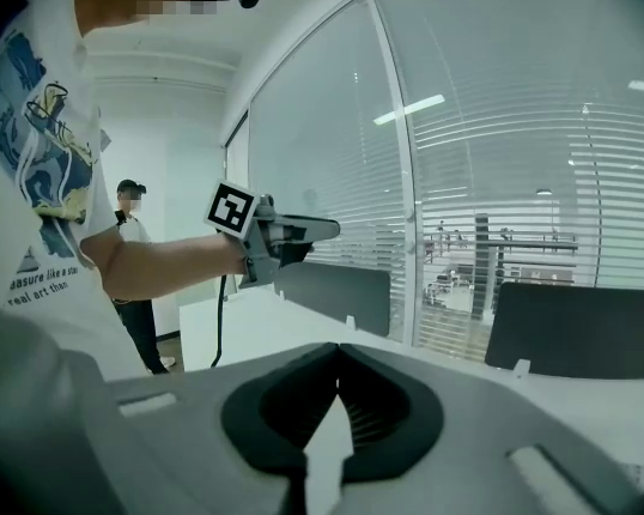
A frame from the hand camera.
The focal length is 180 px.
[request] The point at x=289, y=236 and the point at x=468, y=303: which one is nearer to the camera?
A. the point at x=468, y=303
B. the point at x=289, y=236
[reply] B
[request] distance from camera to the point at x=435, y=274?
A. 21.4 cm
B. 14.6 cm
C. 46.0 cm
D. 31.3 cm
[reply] C
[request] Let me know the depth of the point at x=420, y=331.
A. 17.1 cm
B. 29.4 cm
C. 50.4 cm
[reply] C
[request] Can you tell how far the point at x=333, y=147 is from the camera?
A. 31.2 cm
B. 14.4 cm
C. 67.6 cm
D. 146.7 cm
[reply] C
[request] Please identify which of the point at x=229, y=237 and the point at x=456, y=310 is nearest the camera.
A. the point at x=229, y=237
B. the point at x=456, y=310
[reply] A
